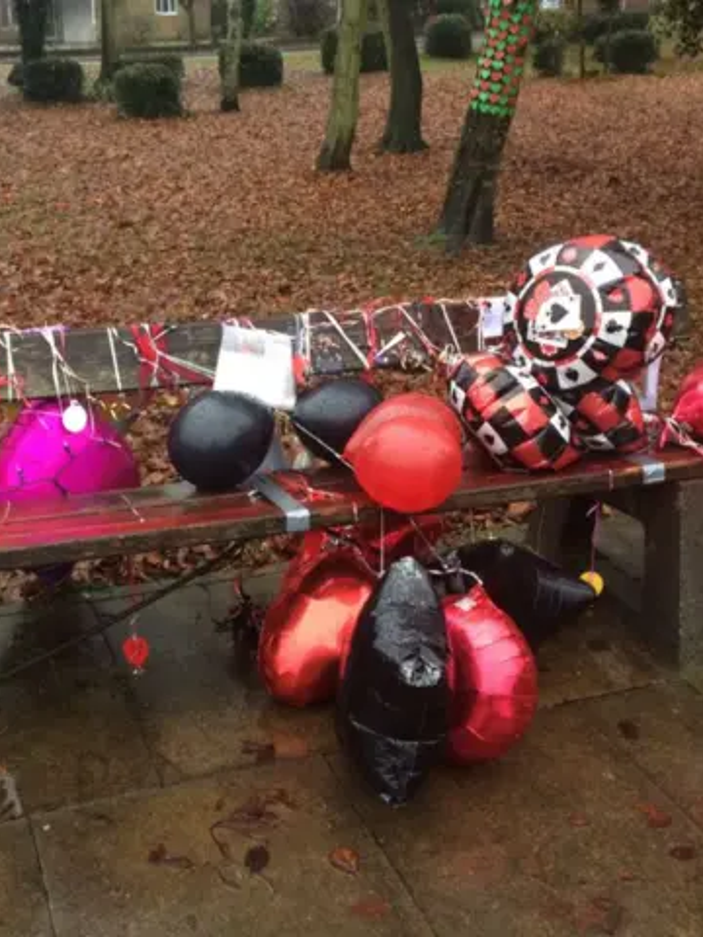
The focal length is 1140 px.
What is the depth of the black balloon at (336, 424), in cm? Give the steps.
Edges: (364, 378), (310, 451)
Physical size ≈ 28.6 cm
Size in the image = √((364 - 310)² + (451 - 378)²) = 91 px
Depth = focal length × physical size / size in the image = 1140 × 28.6 / 91 = 358.3 cm
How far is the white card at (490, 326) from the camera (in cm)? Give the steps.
Edges: (491, 297), (491, 348)
Physical size ≈ 18.6 cm
Size in the image = 348 - 297 = 51 px
Depth = focal length × physical size / size in the image = 1140 × 18.6 / 51 = 415.8 cm
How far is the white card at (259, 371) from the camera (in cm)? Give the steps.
Edges: (275, 331), (275, 409)
Physical size ≈ 26.5 cm
Size in the image = 409 - 331 = 78 px
Depth = focal length × physical size / size in the image = 1140 × 26.5 / 78 = 387.3 cm
